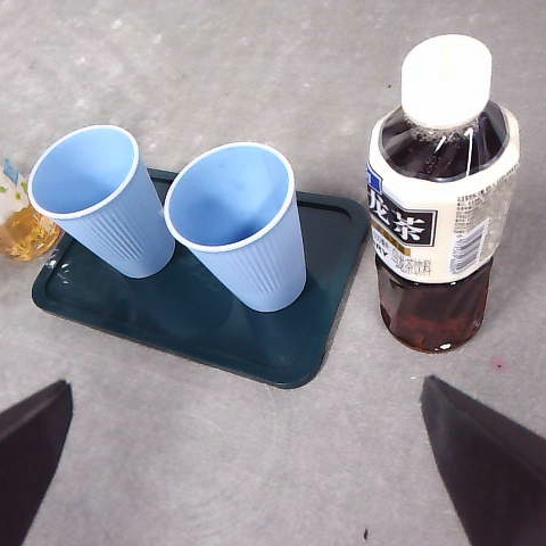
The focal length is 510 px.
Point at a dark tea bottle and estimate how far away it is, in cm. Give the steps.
Position in the image: (444, 152)
Endpoints: (368, 179), (508, 205)
Apparent size = sqrt((508 - 368)^2 + (205 - 179)^2) = 142 px
True size: about 6.0 cm
Distance from the camera = focal length * true size / apparent size = 510 * 6.0 / 142 = 21.5 cm
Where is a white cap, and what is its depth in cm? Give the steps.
Position in the image: (446, 68)
Endpoints: (446, 35), (446, 127)
Apparent size = 127 - 35 = 92 px
True size: about 3.5 cm
Distance from the camera = focal length * true size / apparent size = 510 * 3.5 / 92 = 19.4 cm
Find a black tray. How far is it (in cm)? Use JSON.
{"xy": [178, 309], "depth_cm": 40.7}
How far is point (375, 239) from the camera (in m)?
0.265
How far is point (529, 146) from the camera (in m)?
0.400
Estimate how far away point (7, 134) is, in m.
0.590
